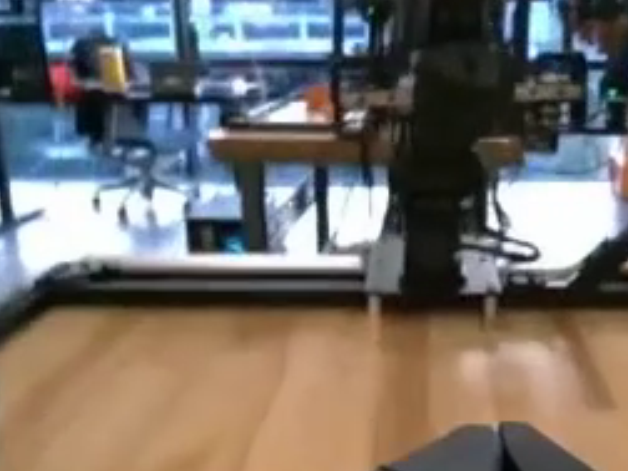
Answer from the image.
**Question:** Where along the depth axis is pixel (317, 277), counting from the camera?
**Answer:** Pixel (317, 277) sits about 0.82 m away.

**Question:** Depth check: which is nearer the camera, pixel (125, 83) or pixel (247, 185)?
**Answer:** Pixel (247, 185), it seems.

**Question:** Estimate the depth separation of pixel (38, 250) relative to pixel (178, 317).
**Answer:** About 3.38 m.

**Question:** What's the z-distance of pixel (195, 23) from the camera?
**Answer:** About 4.56 m from the camera.

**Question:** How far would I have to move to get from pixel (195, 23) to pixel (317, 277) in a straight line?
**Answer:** It's about 3.97 m.

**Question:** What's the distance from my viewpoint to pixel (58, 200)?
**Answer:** Maybe 4.87 m.

